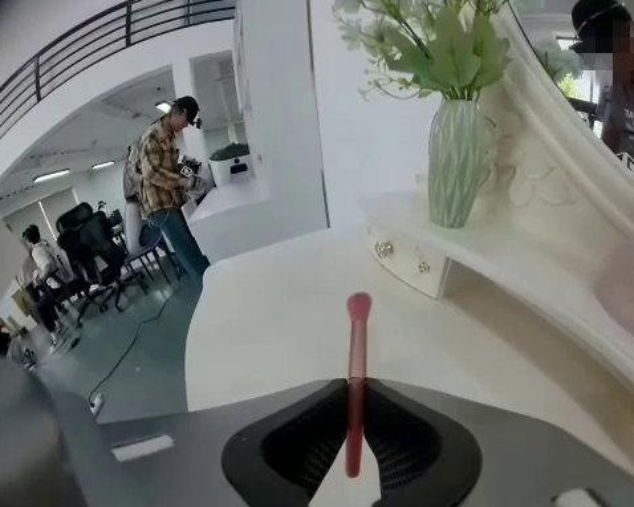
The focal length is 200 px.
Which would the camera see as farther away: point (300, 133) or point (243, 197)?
Point (243, 197)
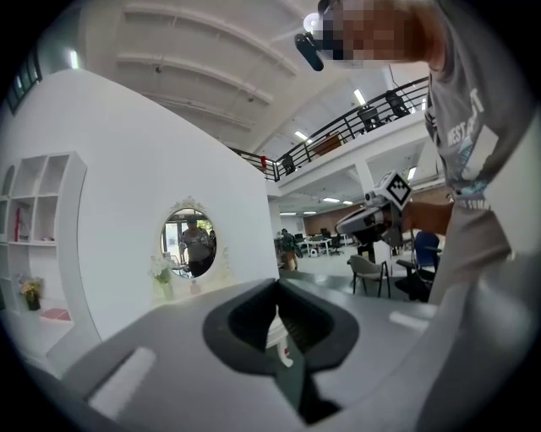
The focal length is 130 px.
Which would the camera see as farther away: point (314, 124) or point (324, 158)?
Point (314, 124)
